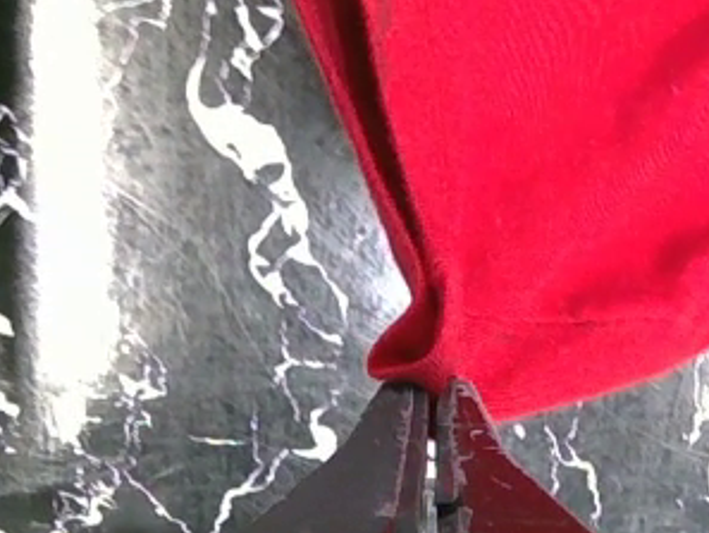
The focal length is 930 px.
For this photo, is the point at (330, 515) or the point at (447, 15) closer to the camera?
point at (330, 515)
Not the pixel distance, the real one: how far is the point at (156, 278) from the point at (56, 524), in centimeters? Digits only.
8.7
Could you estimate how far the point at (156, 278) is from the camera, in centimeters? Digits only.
27.3
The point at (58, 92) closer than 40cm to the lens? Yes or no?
Yes.
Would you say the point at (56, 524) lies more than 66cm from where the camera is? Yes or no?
No.
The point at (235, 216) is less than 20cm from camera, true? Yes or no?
No.
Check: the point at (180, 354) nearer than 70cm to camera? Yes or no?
Yes.
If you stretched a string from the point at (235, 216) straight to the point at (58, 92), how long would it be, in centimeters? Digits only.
5.6
